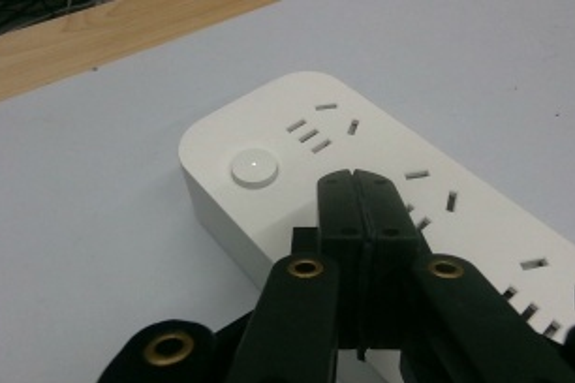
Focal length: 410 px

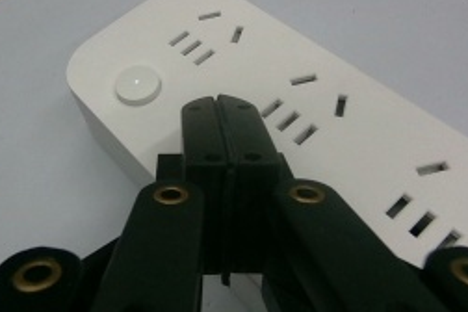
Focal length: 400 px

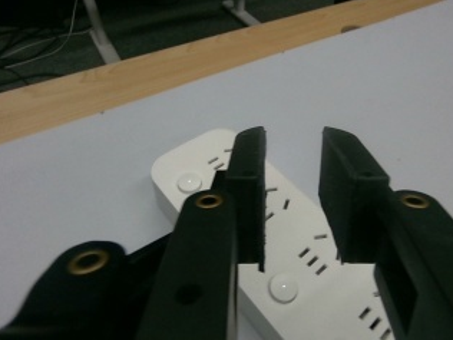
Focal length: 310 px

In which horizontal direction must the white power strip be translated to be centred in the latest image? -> Left.
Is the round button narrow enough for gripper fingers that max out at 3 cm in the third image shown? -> Yes.
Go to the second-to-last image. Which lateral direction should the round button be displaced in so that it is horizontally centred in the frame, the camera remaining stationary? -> Right.
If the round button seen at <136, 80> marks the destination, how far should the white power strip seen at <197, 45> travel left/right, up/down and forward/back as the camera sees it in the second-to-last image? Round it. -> 2 cm left, 1 cm down, 1 cm back.
